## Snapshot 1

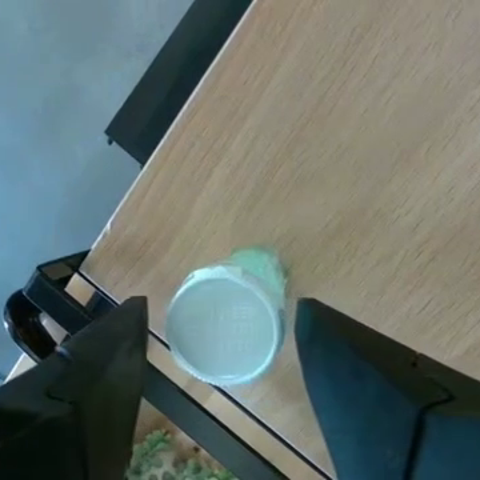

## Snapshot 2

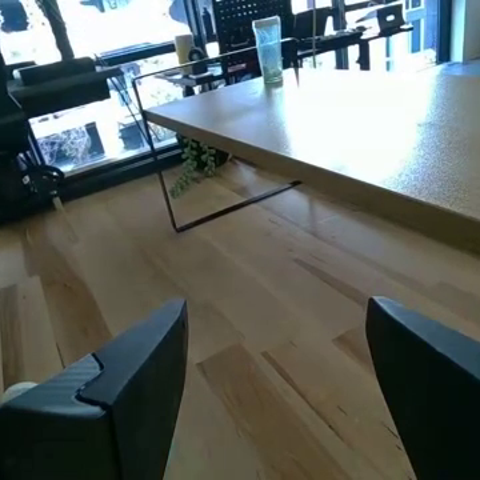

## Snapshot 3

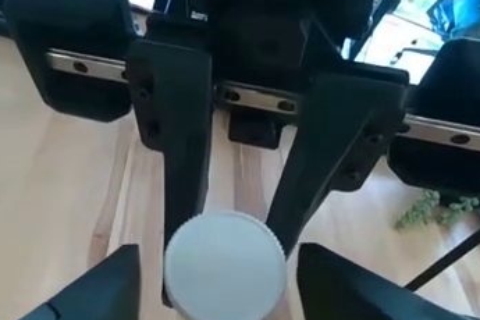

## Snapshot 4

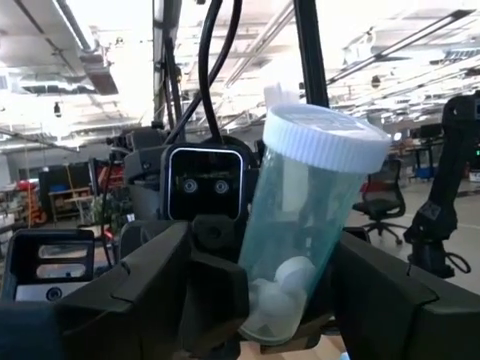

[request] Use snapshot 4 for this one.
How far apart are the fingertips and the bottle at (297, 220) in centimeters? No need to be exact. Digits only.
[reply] 4
